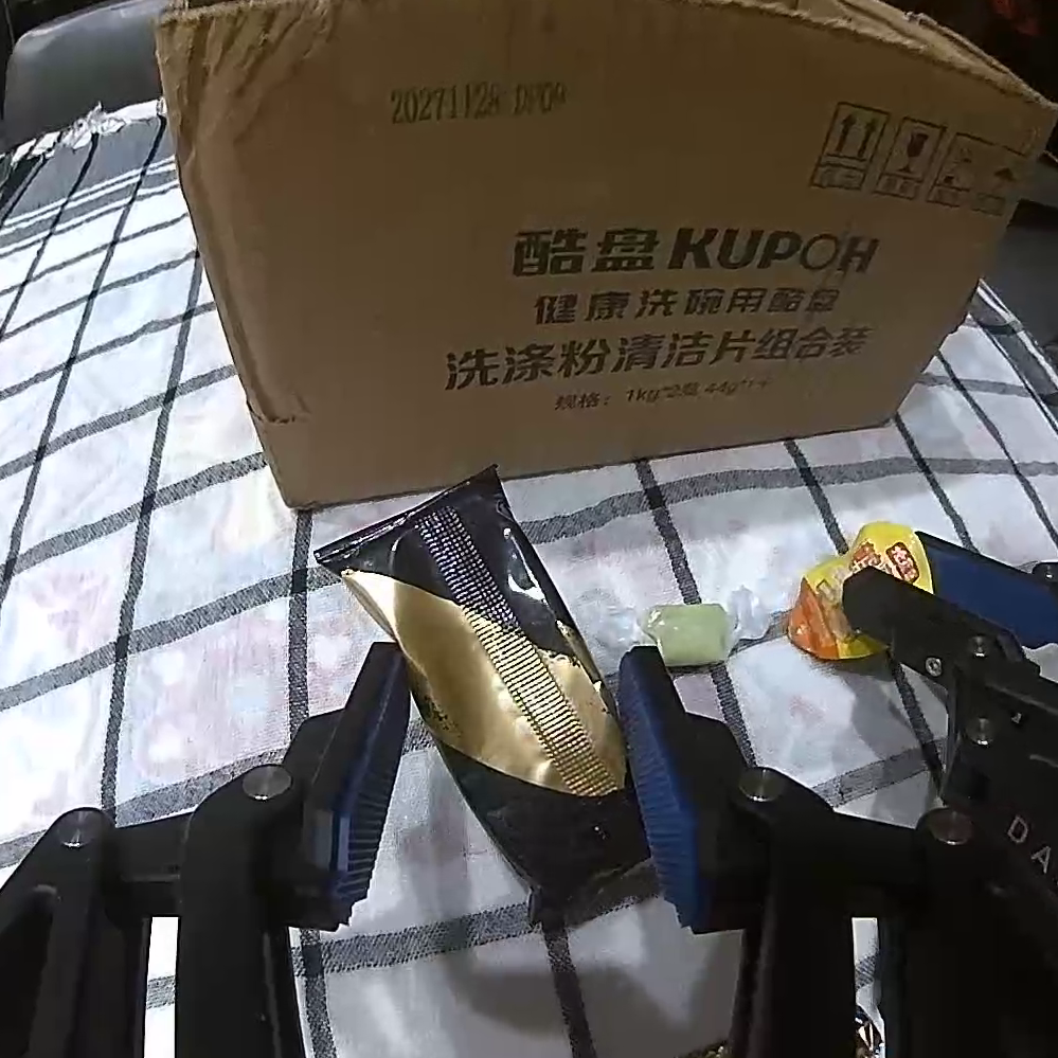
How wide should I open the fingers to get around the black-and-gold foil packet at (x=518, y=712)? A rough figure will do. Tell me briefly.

My estimate is 0.03 meters.

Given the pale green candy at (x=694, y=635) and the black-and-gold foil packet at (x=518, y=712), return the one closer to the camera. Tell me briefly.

The black-and-gold foil packet is closer to the camera.

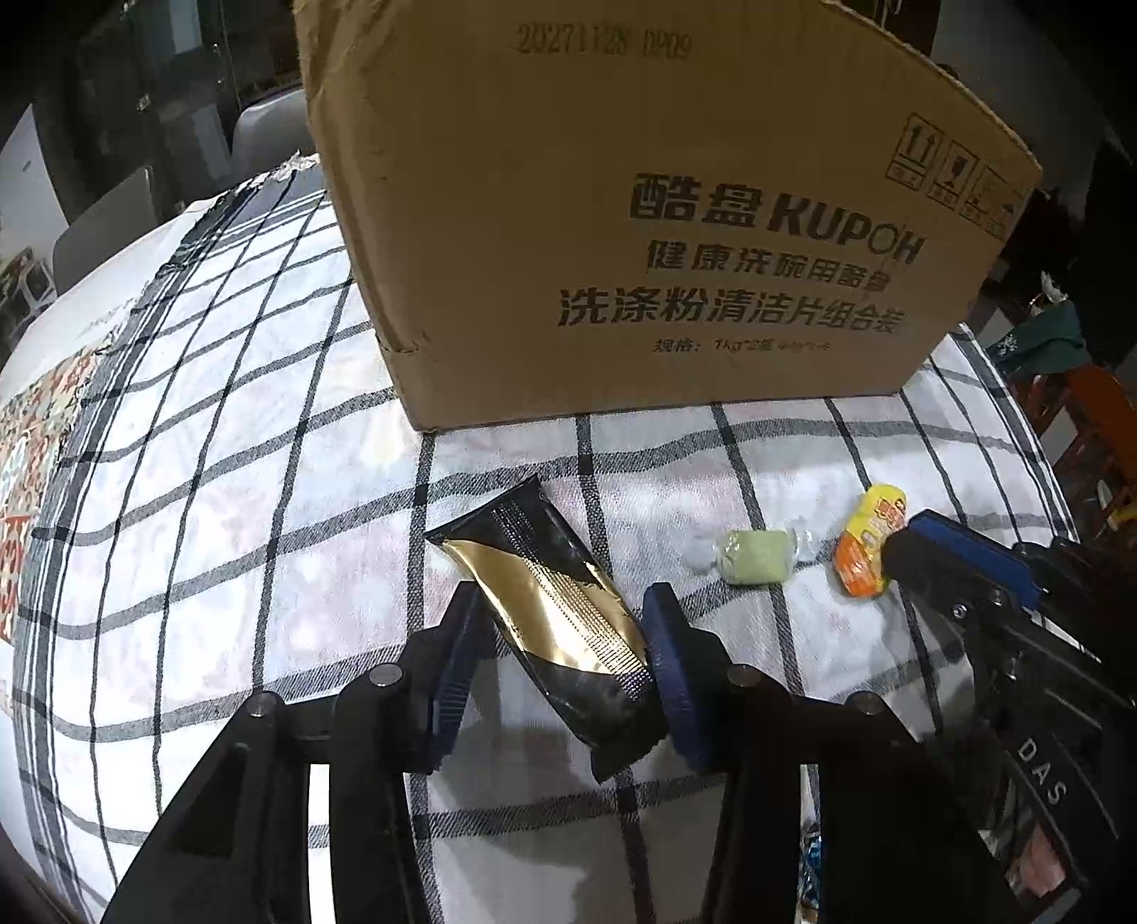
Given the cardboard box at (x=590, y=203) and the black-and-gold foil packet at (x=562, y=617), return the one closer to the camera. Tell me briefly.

The cardboard box is closer to the camera.

